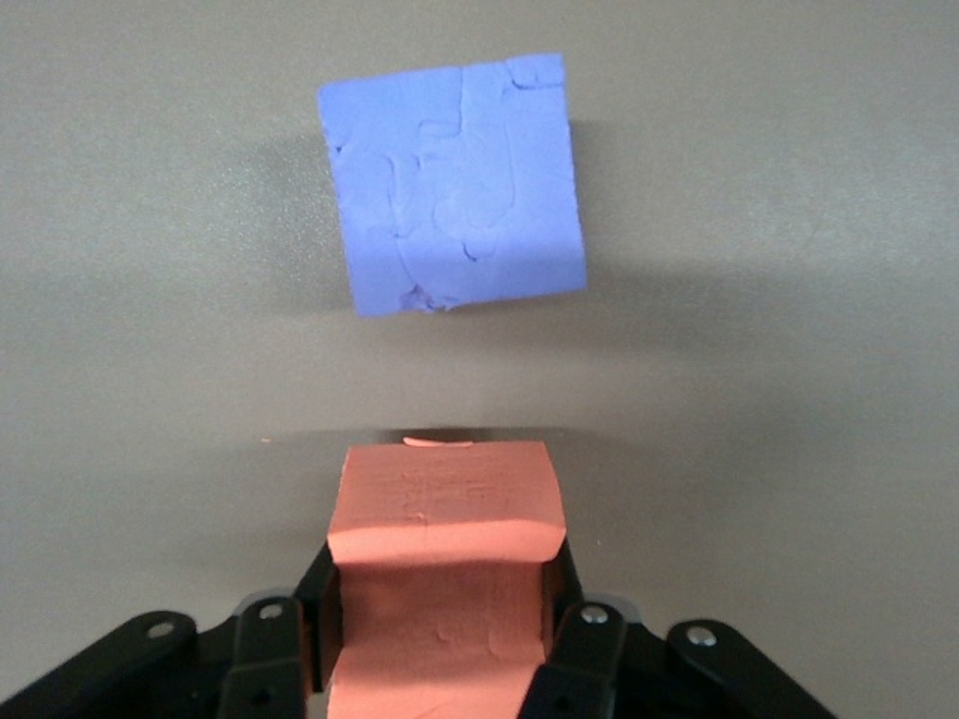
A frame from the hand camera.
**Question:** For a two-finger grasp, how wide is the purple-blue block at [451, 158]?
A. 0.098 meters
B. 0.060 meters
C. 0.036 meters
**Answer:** B.

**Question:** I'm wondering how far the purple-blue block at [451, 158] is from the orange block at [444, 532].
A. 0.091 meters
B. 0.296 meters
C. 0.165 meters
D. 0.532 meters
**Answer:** A.

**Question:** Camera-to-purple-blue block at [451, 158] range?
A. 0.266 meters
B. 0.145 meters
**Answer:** B.

